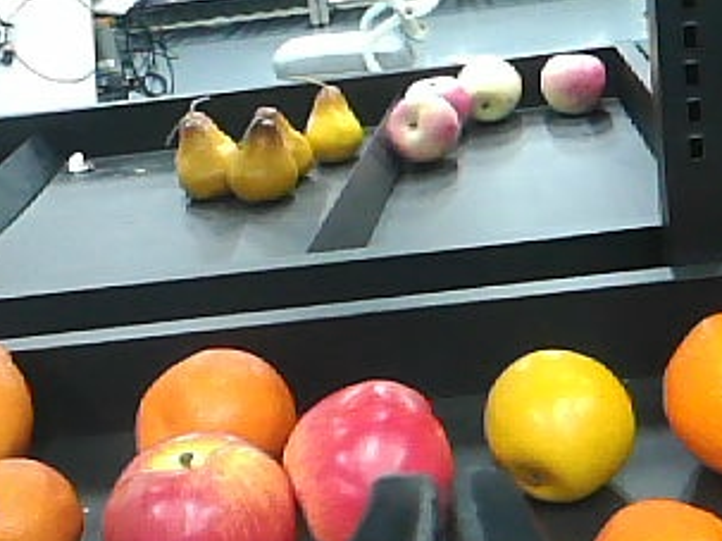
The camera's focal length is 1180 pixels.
Taking depth into account, point (711,215) and point (113,179) are 0.9 m apart.
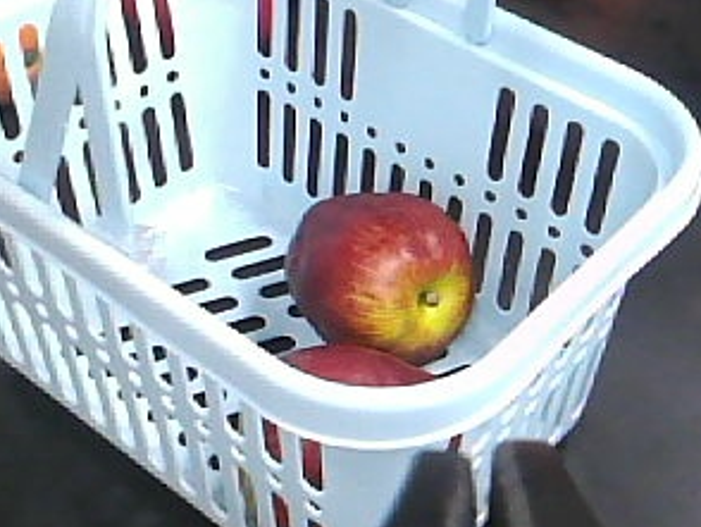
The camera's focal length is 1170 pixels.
Taking depth into account, point (77,325) and point (365,182) are 0.2 m apart.
